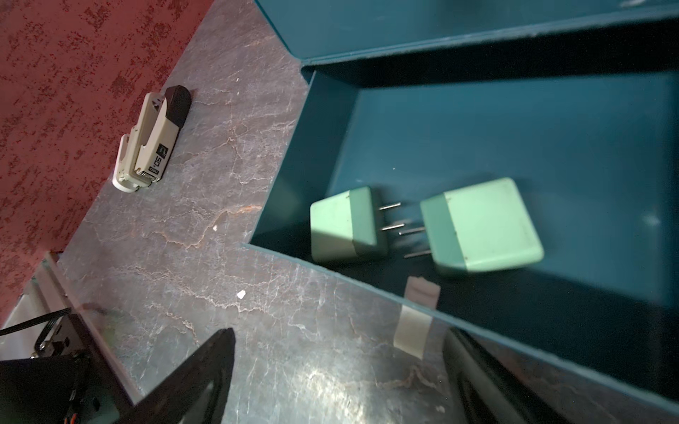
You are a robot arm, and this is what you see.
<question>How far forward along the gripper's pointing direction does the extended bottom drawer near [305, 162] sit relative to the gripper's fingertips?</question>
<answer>Around 95 mm forward.</answer>
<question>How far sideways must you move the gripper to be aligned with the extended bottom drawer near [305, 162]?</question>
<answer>21 mm to the left, more or less.</answer>
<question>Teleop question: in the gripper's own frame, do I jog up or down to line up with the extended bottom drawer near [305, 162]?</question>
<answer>Move up.</answer>
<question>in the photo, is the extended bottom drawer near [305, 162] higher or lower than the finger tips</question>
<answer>In the photo, the extended bottom drawer near [305, 162] appears higher than the finger tips.</answer>
